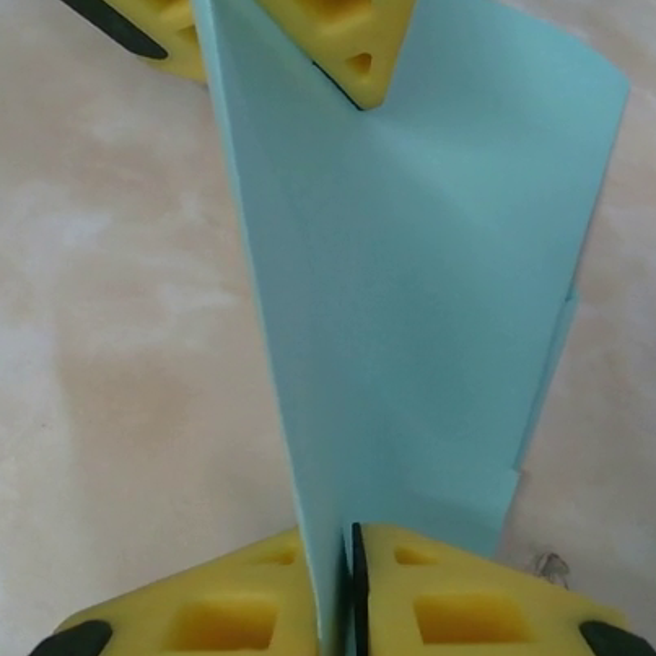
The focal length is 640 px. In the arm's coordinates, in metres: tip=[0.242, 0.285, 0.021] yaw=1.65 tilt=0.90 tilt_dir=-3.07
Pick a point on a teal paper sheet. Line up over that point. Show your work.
Teal paper sheet: at (415, 225)
Going straight down, the gripper lands at: (347, 562)
Gap right in the picture ≈ 0.014 m
Gap up in the picture ≈ 0.061 m
Picture right, in the arm's axes = (cos(yaw), sin(yaw)) = (cos(1.65), sin(1.65)) = (-0.079, 0.997)
Picture up, in the arm's axes = (-sin(yaw), cos(yaw)) = (-0.997, -0.079)
Move = gap right * picture right + gap up * picture up = 0.014 * (-0.079, 0.997) + 0.061 * (-0.997, -0.079) = (-0.062, 0.009) m
Goal = tip + move = (0.242, 0.285) + (-0.062, 0.009) = (0.180, 0.294) m
Length of the move = sqrt((-0.062)^2 + 0.009^2) = 0.063 m
Lined up before the move (within 0.02 m)? 0.063 >= 0.02, so no
